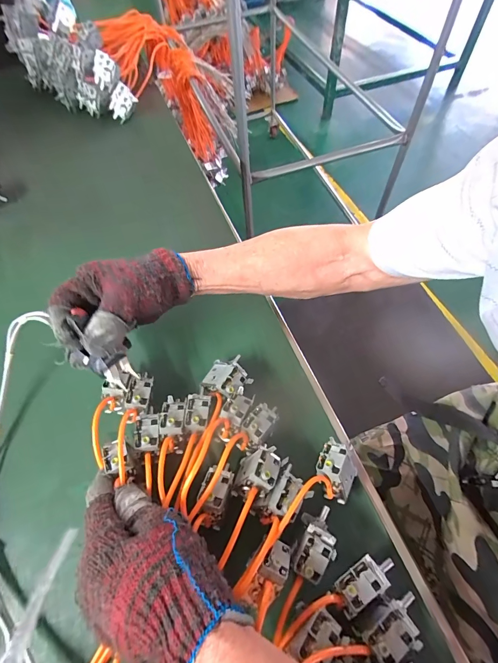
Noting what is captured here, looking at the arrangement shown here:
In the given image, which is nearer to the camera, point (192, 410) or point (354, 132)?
point (192, 410)

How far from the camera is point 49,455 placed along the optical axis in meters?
0.37

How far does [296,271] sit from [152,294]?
0.16m

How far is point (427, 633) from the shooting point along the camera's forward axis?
0.27m

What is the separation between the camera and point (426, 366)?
1.16m

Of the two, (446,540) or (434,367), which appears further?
(434,367)

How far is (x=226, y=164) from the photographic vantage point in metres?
1.42

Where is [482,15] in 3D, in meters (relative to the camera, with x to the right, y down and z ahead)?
(1.287, -1.745, 1.808)

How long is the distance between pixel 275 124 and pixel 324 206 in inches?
25.99

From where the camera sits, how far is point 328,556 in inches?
10.60

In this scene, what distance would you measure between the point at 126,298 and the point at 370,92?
2507 mm

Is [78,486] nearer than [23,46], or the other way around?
[78,486]

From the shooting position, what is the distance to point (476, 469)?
15.39 inches

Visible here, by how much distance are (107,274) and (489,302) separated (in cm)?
35.2

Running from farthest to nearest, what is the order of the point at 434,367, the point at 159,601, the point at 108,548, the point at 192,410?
the point at 434,367, the point at 192,410, the point at 108,548, the point at 159,601

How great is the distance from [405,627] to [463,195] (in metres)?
0.33

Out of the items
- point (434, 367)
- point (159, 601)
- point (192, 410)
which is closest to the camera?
point (159, 601)

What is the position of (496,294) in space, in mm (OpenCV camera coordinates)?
(206, -31, 272)

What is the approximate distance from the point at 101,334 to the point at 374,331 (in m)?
1.09

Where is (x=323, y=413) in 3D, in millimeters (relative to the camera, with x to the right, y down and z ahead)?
(88, 96, 385)

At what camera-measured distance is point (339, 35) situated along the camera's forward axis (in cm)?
171.5

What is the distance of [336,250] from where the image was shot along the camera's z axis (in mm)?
368

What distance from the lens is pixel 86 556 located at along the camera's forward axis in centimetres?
22.8
